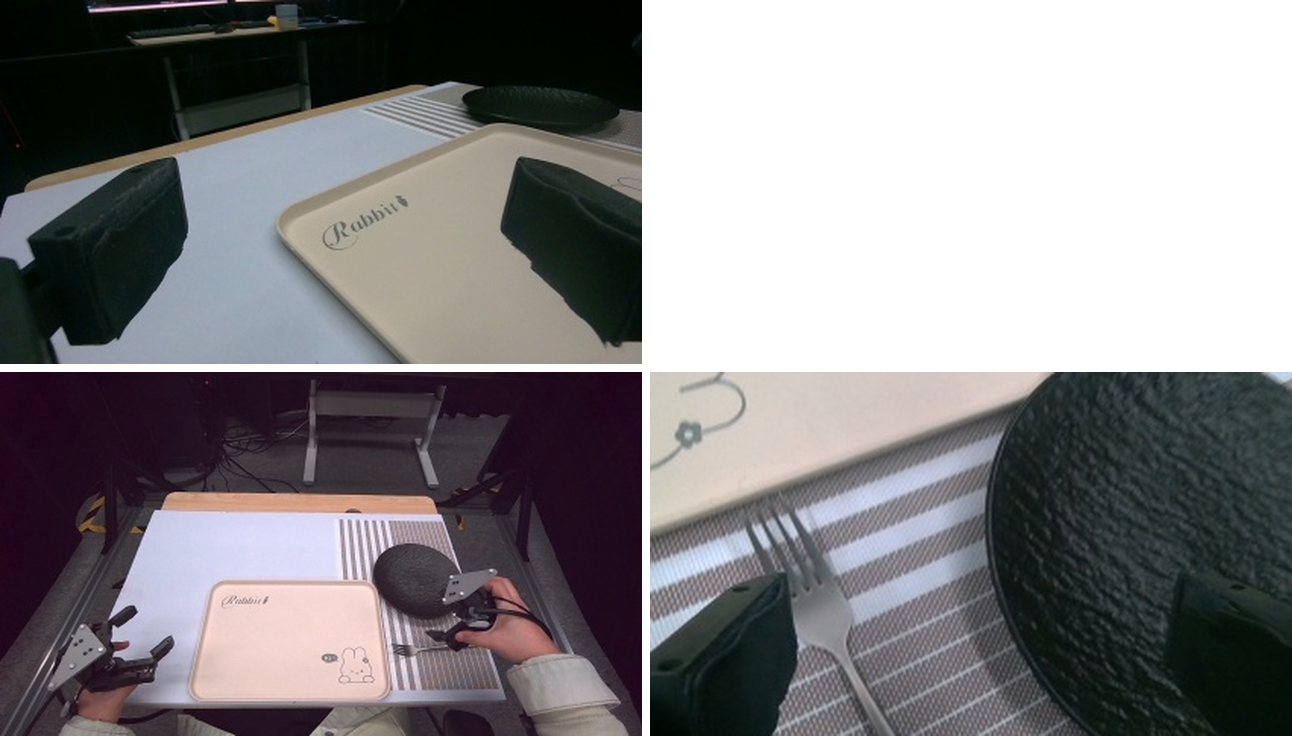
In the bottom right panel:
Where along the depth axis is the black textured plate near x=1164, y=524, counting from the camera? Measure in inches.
8.7 in or so.
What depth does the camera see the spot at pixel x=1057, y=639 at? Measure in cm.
Estimated at 18.3 cm.
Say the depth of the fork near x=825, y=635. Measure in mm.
I'd say 176 mm.
